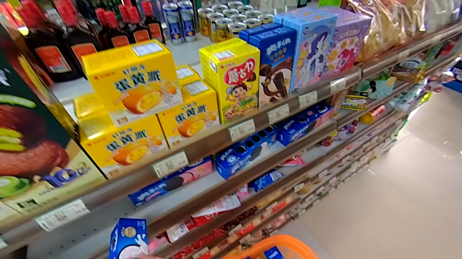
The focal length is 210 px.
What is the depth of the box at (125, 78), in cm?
30.7
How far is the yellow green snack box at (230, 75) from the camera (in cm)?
40.9
